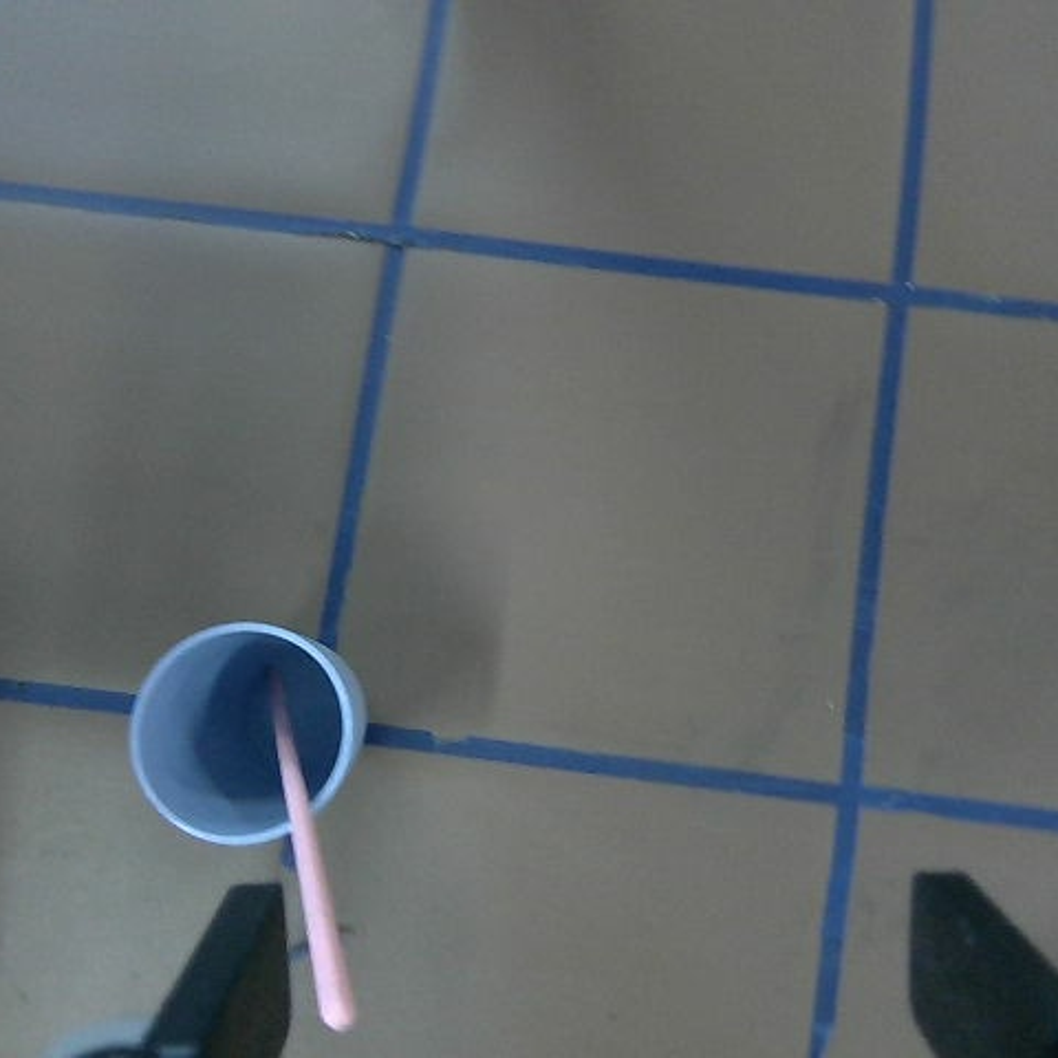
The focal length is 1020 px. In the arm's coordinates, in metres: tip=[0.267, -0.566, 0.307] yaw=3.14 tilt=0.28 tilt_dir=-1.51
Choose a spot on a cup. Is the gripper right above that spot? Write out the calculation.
Cup: at (199, 726)
Spot straight below the gripper: (560, 782)
Error right in the picture ~ -0.148 m
Error up in the picture ~ 0.028 m
Picture right, in the arm's axes = (cos(yaw), sin(yaw)) = (cos(3.14), sin(3.14)) = (-1.000, 0.002)
Picture up, in the arm's axes = (-sin(yaw), cos(yaw)) = (-0.002, -1.000)
Move = error right * picture right + error up * picture up = -0.148 * (-1.000, 0.002) + 0.028 * (-0.002, -1.000) = (0.148, -0.028) m
Goal = tip + move = (0.267, -0.566) + (0.148, -0.028) = (0.415, -0.594) m
Length of the move = sqrt(0.148**2 + (-0.028)**2) = 0.151 m
Lined up (within 0.02 m)? 0.151 >= 0.02, so no
